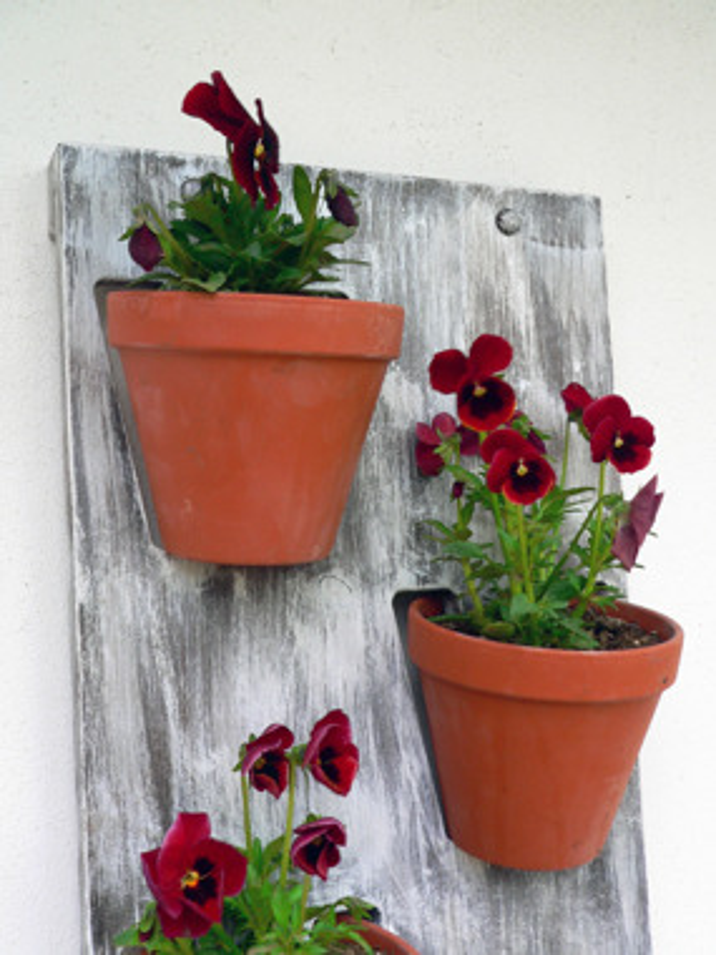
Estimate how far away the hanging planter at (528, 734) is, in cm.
61.1
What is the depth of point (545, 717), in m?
0.555
